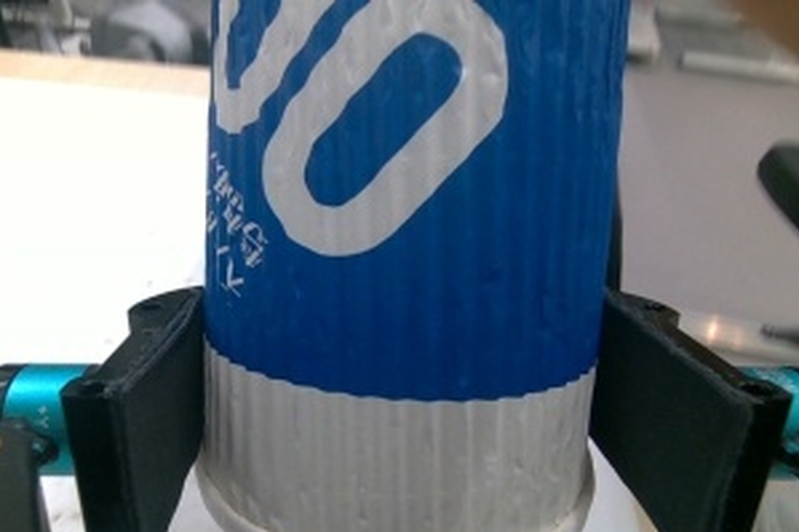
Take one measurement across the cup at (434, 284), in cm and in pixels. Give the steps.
True span ≈ 5.5 cm
Edges: (208, 277), (603, 290)
Span in the image = √((603 - 208)² + (290 - 277)²) = 395 px
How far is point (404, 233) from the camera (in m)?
0.07
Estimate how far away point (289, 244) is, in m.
0.07
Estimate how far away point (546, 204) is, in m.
0.07
